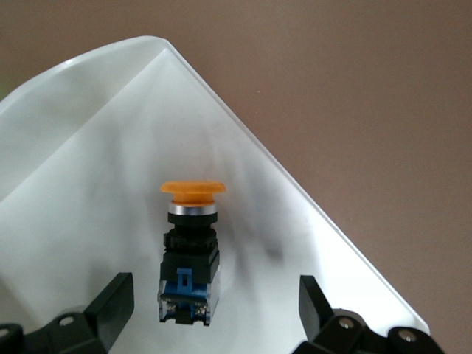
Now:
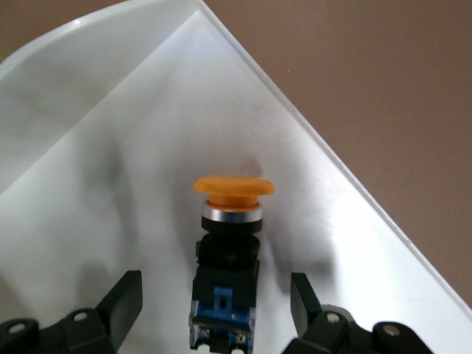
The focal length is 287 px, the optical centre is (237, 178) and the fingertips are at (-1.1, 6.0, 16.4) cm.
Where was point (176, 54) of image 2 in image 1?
[147, 84]
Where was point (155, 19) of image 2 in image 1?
[129, 58]
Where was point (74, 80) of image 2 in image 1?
[63, 109]
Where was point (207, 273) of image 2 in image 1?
[172, 257]
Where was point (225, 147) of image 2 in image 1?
[189, 158]
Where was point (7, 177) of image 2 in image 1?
[5, 188]
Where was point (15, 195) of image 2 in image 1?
[12, 204]
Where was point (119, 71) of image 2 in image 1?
[99, 100]
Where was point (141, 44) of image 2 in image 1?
[117, 78]
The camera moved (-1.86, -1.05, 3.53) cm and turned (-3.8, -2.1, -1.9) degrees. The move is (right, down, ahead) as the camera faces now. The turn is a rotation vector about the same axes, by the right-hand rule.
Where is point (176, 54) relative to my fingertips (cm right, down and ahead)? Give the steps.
In image 1: (147, 84)
Lens distortion: small
Without the rotation = (147, 84) rotated by (3.8, 2.1, 1.9) degrees = (160, 61)
Shift in x = 160 − 176 = -16 px
Pixels from centre = 160 − 237 = -77 px
Depth = (focal length × move right − pixels from centre × move ahead) ÷ shift = (287 × (-1.86) − (-77) × 3.53) ÷ (-16) = (-533.82 − (-271.81)) ÷ (-16) = -262.01 ÷ (-16) = 16.4 cm
Right of the camera = (x − centre x) × depth ÷ focal length = (176 − 237) × 16.4 ÷ 287 = -3.5 cm
Down from the camera = (y − centre y) × depth ÷ focal length = (54 − 178) × 16.4 ÷ 287 = -7.1 cm
Offset = (right, down, depth) − fingertips = (-3.5, -7.1, 16.4) − (-1.1, 6.0, 16.4) = (-2.4, -13.1, 0.0) cm
Between the fingers? no
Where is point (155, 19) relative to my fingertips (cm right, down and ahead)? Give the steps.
In image 1: (129, 58)
Lens distortion: small
Without the rotation = (129, 58) rotated by (3.8, 2.1, 1.9) degrees = (142, 33)
Shift in y = 33 − 19 = 14 px
Pixels from centre = 33 − 178 = -145 px
Depth = (focal length × move down − pixels from centre × move ahead) ÷ shift = (287 × (-1.05) − (-145) × 3.53) ÷ 14 = (-301.35 − (-511.85)) ÷ 14 = 210.5 ÷ 14 = 15.0 cm
Right of the camera ≈ -4.4 cm
Down from the camera ≈ -8.4 cm
Offset = (right, down, depth) − fingertips = (-4.4, -8.4, 15.0) − (-1.1, 6.0, 16.4) = (-3.3, -14.4, -1.4) cm
Between the fingers? no
